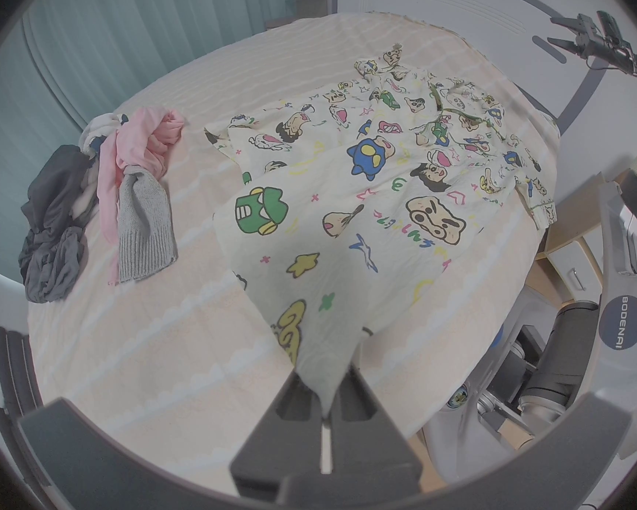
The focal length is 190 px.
Who is nearer to the camera, pixel x=489, y=274 or pixel x=396, y=115?
(a) pixel x=489, y=274
(b) pixel x=396, y=115
Answer:
(a)
So how far away from us is pixel x=421, y=164 in this picture?
(a) 19.3 cm
(b) 10.5 cm
(c) 5.7 cm
Answer:
(a)
Could you estimate how far pixel x=436, y=410 is from the camera?
(a) 20.1 cm
(b) 13.7 cm
(c) 29.5 cm
Answer:
(b)
I'd like to know which is nearer the camera: pixel x=174, y=199 or pixel x=474, y=385.
(a) pixel x=174, y=199
(b) pixel x=474, y=385
Answer:
(a)
How far back from the lens is pixel x=236, y=154?
(a) 15.7 cm
(b) 23.3 cm
(c) 34.4 cm
(d) 10.7 cm
Answer:
(b)
Kindly provide the distance between pixel x=489, y=274 and pixel x=436, y=410.
(a) 35.9 cm
(b) 23.8 cm
(c) 15.9 cm
Answer:
(c)
